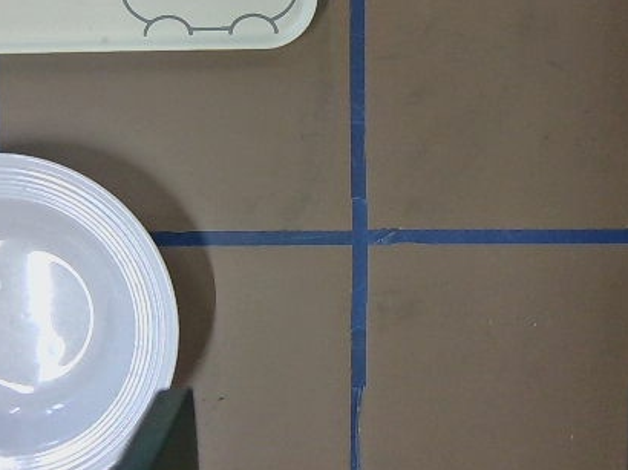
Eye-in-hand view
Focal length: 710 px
- What is the projected distance from the fingertips to the white round plate near 20,328 along the approach direction? (in centimetres)
- roughly 30.7 centimetres
- The gripper needs to line up with the white round plate near 20,328; what side-to-side move does that take? (in centimetres)
- left by 23.7 centimetres
